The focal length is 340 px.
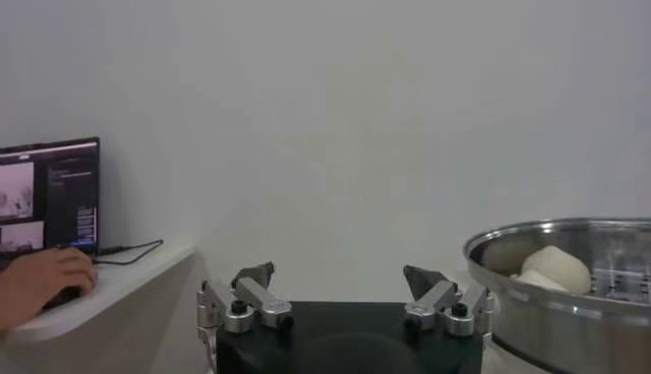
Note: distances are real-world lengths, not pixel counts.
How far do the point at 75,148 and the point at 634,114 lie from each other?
1.102m

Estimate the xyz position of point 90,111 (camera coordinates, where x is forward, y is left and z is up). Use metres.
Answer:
(0.728, 0.522, 0.170)

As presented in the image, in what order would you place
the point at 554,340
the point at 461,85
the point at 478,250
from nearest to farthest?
the point at 554,340, the point at 478,250, the point at 461,85

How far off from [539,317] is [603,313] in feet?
0.147

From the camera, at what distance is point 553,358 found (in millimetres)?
269

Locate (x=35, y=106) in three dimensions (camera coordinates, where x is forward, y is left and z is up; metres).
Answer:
(0.738, 0.651, 0.183)

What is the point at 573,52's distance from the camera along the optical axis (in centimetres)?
61.7

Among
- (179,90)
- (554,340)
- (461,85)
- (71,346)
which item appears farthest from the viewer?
(71,346)

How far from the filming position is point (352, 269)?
0.703 meters

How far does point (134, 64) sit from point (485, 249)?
2.497 ft

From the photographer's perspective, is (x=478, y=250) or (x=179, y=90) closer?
(x=478, y=250)

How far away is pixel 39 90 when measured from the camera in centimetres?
73.4

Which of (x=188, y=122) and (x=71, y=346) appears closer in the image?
(x=188, y=122)

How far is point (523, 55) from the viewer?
0.630 metres

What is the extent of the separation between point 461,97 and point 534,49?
15.7 cm

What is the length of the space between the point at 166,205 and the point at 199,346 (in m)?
0.327

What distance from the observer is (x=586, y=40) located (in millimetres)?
612

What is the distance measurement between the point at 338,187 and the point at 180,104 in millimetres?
379

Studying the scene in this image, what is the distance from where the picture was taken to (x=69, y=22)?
715mm

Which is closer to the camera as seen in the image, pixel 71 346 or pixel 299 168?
pixel 299 168

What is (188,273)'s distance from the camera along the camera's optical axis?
740mm

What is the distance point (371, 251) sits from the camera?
69.6 centimetres

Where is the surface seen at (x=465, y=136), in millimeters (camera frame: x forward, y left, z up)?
(657, -272, 102)
